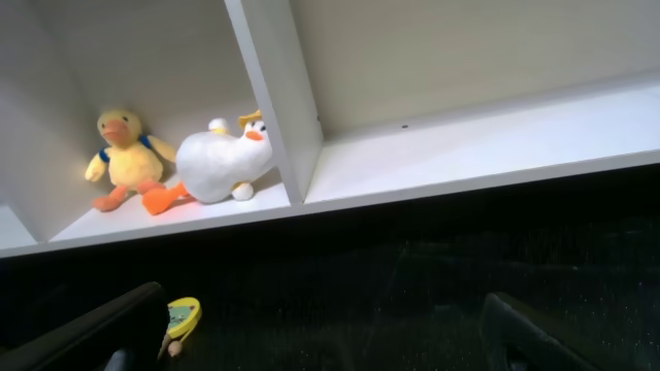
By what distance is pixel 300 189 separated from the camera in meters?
0.323

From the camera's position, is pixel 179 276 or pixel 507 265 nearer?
pixel 507 265

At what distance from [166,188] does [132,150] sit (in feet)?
0.242

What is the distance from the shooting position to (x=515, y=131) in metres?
0.355

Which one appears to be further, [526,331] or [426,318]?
[426,318]

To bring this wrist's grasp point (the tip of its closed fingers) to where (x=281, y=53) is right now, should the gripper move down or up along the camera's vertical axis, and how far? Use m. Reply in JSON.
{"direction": "up", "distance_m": 0.166}

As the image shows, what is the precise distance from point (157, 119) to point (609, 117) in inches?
21.00

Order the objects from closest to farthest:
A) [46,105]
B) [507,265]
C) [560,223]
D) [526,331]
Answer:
[526,331] → [507,265] → [560,223] → [46,105]

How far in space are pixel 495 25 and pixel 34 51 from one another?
1.811 feet

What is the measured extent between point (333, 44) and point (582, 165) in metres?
0.303

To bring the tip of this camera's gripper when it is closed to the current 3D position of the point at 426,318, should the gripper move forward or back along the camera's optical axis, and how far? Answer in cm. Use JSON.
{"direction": "forward", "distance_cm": 18.3}

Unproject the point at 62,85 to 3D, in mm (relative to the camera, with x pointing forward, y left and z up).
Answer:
(423, 336, 131)

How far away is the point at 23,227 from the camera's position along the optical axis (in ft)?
1.357

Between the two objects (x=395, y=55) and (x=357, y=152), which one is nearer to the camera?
(x=357, y=152)

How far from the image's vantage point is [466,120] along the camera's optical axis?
413mm

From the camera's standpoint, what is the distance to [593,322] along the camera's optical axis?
246mm

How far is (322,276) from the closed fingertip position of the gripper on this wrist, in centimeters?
26.6

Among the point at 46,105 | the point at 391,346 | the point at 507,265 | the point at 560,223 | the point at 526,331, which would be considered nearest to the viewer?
the point at 526,331

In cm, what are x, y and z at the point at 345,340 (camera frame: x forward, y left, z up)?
(28.2, -1.5, -12.7)

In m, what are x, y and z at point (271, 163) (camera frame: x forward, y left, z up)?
(0.347, 0.058, 0.026)

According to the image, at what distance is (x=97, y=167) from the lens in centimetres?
44.0

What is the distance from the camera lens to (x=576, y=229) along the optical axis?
0.329 m

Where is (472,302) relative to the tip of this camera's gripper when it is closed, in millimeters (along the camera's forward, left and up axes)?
(185, -122, -66)

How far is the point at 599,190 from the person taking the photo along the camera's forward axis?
37.1cm

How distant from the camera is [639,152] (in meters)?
0.268

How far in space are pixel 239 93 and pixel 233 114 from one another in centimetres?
3.1

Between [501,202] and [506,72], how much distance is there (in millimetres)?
176
